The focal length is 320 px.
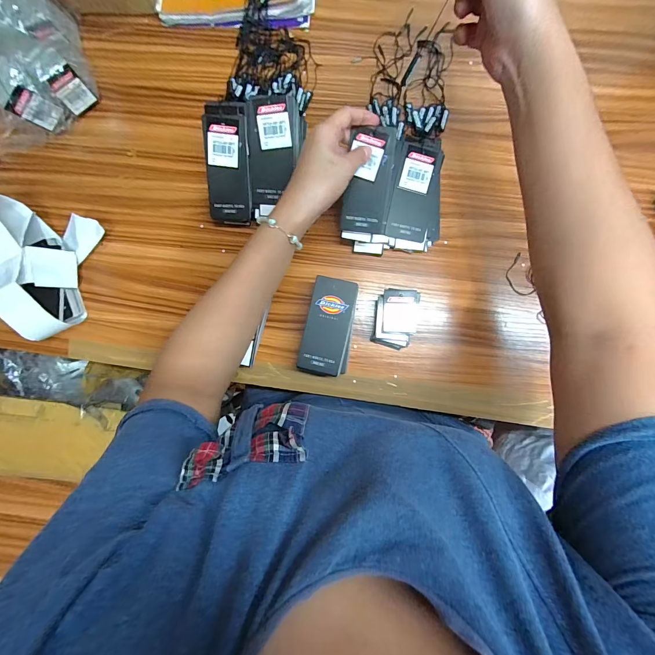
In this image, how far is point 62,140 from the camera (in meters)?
0.44

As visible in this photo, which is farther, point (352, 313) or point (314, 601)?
point (352, 313)

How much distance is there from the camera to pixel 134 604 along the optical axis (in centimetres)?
14.0

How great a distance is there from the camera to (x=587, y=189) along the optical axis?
0.23 meters

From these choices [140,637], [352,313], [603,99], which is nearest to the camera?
[140,637]

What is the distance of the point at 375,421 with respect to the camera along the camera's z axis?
27.4 centimetres

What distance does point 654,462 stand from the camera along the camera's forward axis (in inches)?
6.87

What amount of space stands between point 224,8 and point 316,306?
0.43 m

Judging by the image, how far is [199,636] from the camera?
5.28 inches

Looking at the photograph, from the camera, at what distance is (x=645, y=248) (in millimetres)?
223

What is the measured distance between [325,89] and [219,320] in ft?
1.11

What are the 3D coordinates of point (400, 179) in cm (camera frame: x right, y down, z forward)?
(8.6, -17.5, 38.3)

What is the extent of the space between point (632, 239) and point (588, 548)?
20.2cm

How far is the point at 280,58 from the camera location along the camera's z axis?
42.5 centimetres

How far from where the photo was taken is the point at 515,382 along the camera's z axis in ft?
1.29

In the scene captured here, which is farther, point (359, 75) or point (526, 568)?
point (359, 75)

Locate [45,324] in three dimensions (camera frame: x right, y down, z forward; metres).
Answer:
(-0.343, -0.003, 0.395)

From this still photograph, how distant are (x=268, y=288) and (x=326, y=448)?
0.553 ft

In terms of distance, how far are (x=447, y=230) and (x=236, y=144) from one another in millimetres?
269

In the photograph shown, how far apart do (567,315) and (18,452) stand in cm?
64.5

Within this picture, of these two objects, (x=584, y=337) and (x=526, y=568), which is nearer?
(x=526, y=568)

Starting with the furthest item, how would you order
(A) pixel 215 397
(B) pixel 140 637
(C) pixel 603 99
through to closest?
(C) pixel 603 99 → (A) pixel 215 397 → (B) pixel 140 637

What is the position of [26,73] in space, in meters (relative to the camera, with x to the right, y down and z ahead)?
(-0.354, -0.299, 0.382)
